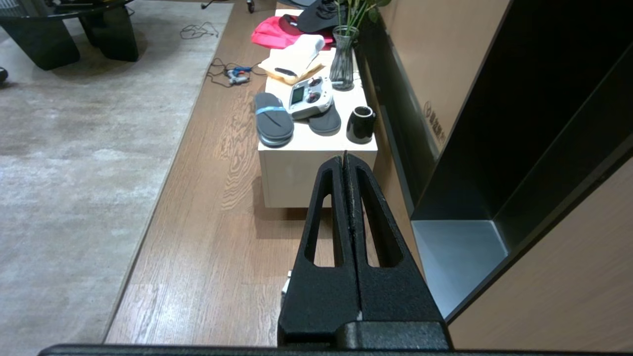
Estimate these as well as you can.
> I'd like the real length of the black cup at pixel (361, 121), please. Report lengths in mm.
I make the black cup at pixel (361, 121) about 117 mm.
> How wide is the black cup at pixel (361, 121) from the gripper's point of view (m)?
My estimate is 0.082 m.
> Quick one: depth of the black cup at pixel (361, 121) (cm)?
I'd say 99.2 cm.
